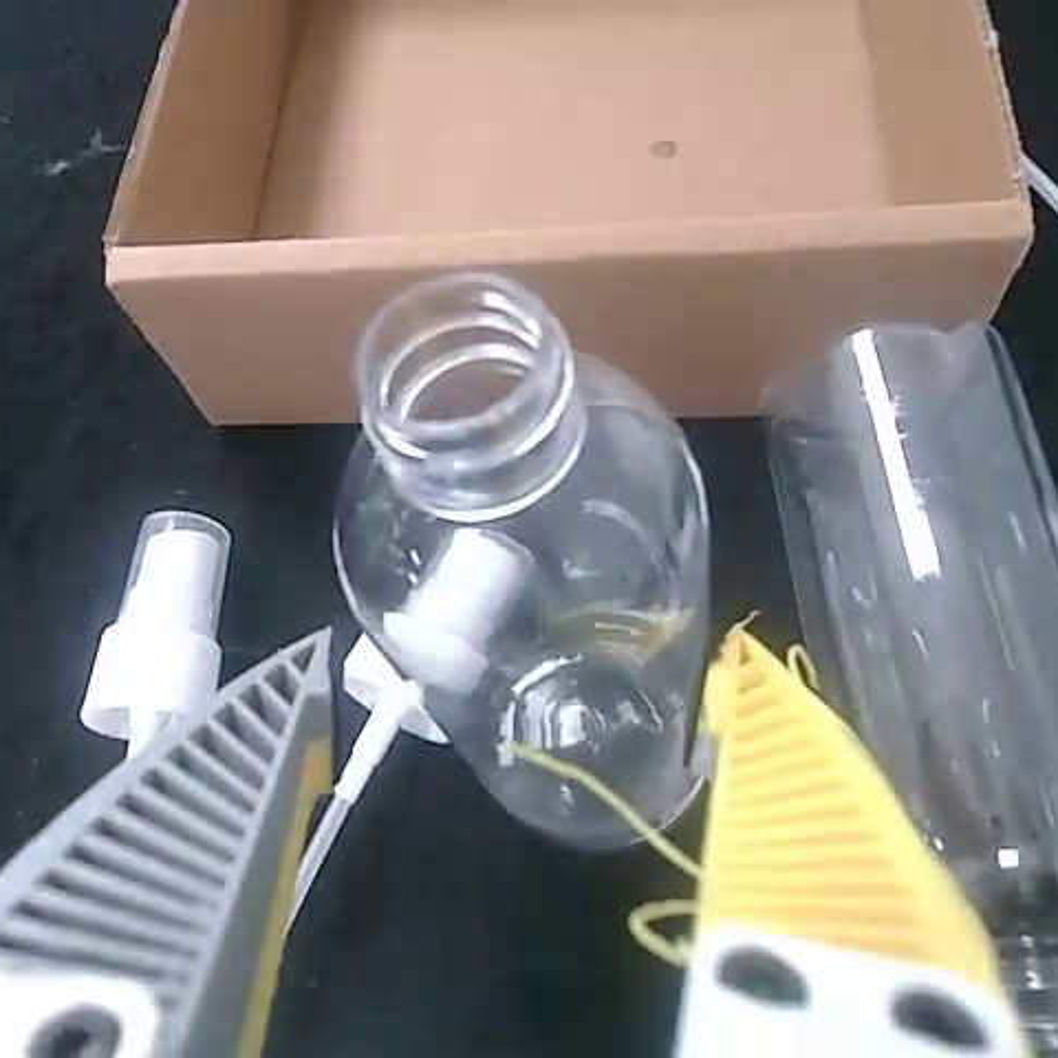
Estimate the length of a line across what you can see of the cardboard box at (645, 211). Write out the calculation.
Real size ≈ 16.0 cm
Endpoints: (113, 211), (1028, 211)
Size in pixels = 1028 − 113 = 915 px
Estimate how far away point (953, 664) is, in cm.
14.4
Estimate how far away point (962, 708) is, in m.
0.141
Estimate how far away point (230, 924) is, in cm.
8.9
